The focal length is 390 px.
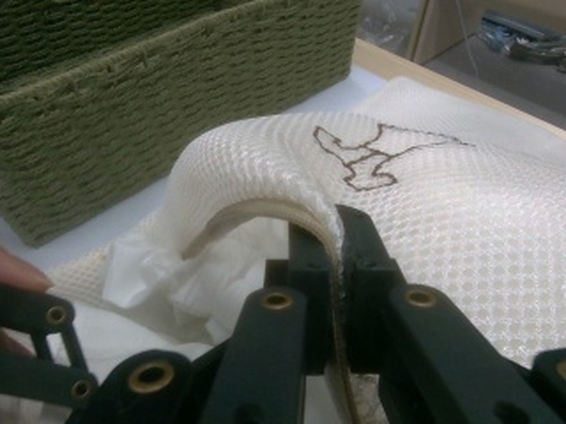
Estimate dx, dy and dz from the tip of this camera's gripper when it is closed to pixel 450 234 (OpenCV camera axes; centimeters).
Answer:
(5.0, 0.2, 2.7)

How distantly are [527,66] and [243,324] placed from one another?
2106mm

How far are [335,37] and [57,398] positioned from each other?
1.288 feet

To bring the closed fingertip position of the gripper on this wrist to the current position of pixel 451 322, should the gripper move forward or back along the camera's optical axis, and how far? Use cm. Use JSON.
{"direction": "back", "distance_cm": 4.9}

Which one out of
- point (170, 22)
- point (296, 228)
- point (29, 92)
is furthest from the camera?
point (170, 22)

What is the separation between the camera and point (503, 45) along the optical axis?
180.7 cm

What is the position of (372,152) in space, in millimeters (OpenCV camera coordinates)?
(42, -28, 181)

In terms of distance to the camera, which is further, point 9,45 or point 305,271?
point 9,45

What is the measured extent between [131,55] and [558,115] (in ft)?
5.635

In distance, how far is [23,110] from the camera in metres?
0.243

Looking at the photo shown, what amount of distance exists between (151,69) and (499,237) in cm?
25.8

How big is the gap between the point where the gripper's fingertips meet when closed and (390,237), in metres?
0.042

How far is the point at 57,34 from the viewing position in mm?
459

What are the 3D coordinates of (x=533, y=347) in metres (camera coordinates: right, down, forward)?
(0.070, 0.038, 0.105)

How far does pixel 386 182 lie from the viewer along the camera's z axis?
0.551 feet

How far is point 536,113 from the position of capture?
4.878 feet

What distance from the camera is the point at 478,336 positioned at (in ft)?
0.196

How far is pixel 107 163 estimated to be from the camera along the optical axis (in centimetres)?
30.4

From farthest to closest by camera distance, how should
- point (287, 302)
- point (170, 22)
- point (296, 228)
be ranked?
point (170, 22) > point (296, 228) > point (287, 302)

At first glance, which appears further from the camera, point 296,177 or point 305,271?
point 296,177

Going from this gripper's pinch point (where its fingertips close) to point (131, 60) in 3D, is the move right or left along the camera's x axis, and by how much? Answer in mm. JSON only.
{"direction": "left", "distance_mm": 118}

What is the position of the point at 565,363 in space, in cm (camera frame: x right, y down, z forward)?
(4.3, 2.3, 5.6)

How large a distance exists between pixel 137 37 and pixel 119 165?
29.1cm

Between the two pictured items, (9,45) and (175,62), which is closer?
(175,62)

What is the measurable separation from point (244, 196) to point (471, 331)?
77mm

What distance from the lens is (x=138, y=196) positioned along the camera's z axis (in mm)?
342

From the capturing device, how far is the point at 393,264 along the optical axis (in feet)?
0.259
